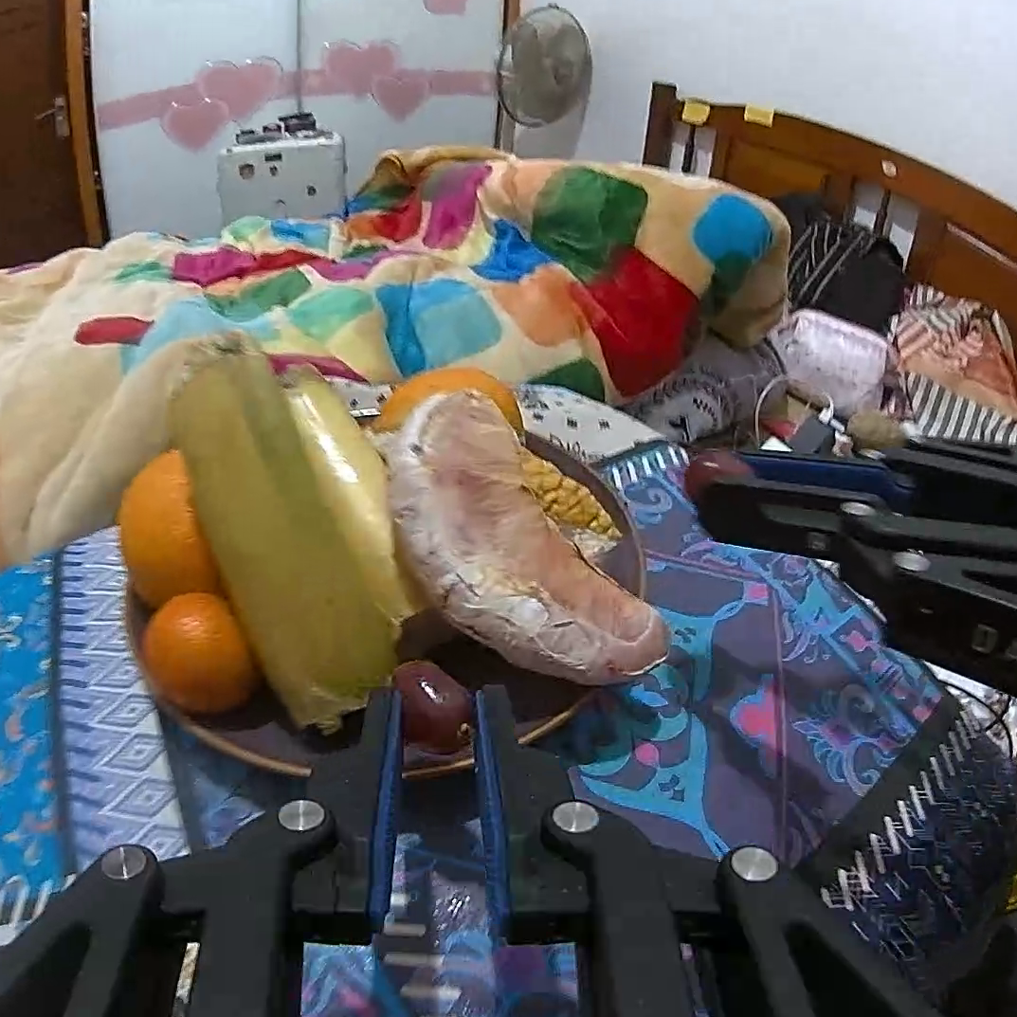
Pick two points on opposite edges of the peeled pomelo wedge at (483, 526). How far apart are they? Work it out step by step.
True size: about 9.2 cm
Edges: (405, 419), (601, 686)
Size in the image = sqrt((601 - 405)^2 + (686 - 419)^2) = 331 px
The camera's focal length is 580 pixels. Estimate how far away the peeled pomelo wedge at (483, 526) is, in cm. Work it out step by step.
Distance from the camera = focal length * true size / size in the image = 580 * 9.2 / 331 = 16.1 cm
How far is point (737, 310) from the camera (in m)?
0.627
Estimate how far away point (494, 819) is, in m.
0.083
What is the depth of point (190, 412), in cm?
14.6
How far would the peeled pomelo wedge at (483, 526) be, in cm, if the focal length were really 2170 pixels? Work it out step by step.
Distance from the camera = focal length * true size / size in the image = 2170 * 9.2 / 331 = 60.3 cm
